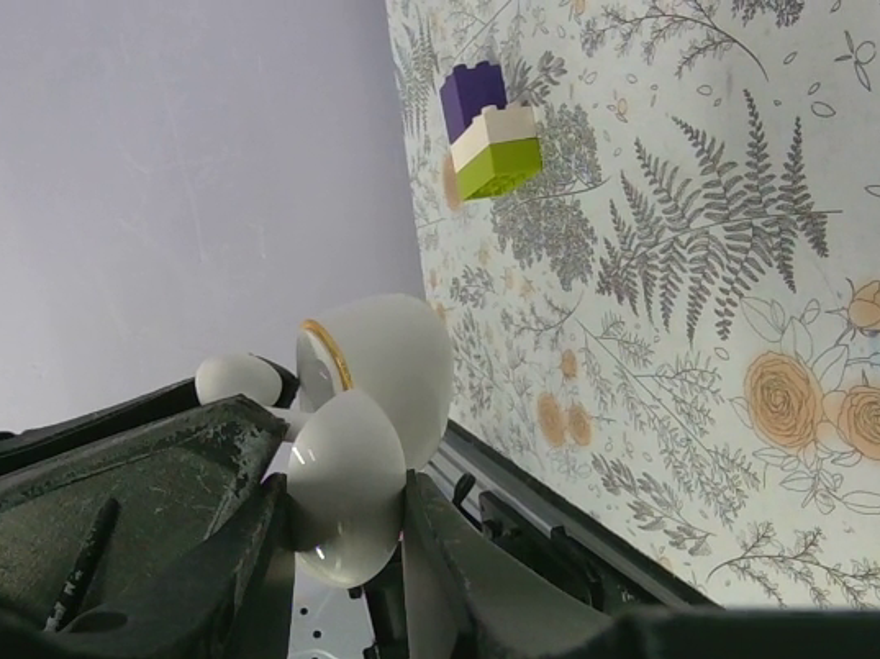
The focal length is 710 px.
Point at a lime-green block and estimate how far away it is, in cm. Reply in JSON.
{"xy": [507, 163], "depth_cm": 42.7}
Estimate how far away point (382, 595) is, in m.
0.505
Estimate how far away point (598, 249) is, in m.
0.388
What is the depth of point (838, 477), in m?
0.261
